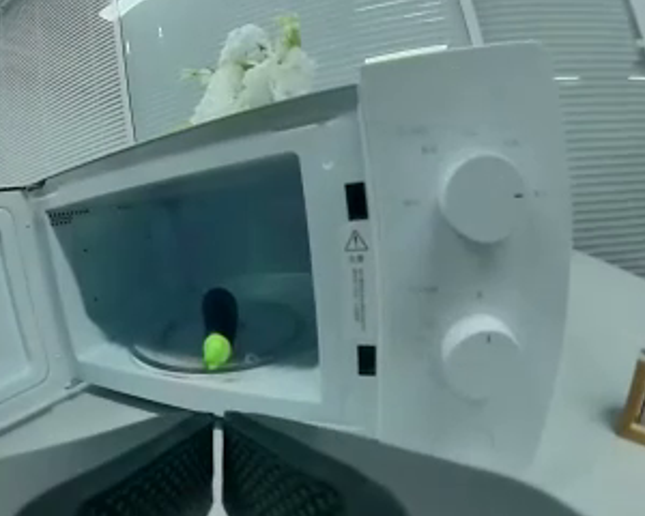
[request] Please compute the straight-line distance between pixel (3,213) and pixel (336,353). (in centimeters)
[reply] About 33.2 cm.
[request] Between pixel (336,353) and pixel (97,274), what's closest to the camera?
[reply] Pixel (336,353).
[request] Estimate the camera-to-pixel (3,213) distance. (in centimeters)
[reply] About 21.2 cm.
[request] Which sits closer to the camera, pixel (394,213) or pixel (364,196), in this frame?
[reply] Pixel (394,213).
